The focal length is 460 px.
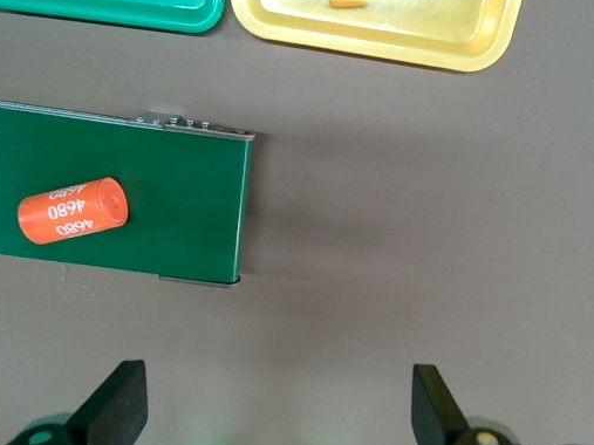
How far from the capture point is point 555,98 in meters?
0.457

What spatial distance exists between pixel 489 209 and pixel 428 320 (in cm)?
15.7

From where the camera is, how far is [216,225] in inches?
17.63

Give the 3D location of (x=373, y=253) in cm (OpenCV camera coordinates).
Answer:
(8.9, 3.6, 52.8)

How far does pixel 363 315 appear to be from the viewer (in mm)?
560

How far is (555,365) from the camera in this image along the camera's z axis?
580mm

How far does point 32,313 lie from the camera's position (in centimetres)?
57.4

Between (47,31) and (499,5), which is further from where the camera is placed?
(47,31)

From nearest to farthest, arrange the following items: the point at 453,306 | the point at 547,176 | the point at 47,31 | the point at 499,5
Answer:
1. the point at 499,5
2. the point at 47,31
3. the point at 547,176
4. the point at 453,306

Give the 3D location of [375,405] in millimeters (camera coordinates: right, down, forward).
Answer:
(106, 247, 612)

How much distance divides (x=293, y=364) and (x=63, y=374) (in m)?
0.303

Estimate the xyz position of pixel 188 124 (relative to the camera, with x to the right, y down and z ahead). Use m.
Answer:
(-0.101, -0.091, 0.422)

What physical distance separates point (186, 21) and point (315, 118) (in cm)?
15.5

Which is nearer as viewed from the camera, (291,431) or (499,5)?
(499,5)

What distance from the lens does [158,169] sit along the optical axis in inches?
16.85

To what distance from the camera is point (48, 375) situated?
60.9 centimetres

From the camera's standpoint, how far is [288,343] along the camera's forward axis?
579mm

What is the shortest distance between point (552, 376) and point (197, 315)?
0.468 metres

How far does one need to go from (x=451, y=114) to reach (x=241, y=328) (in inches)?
13.92

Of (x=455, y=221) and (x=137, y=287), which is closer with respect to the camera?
(x=455, y=221)

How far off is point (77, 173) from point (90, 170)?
1.3cm

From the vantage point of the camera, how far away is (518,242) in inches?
20.37

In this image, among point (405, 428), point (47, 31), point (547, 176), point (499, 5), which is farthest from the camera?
point (405, 428)
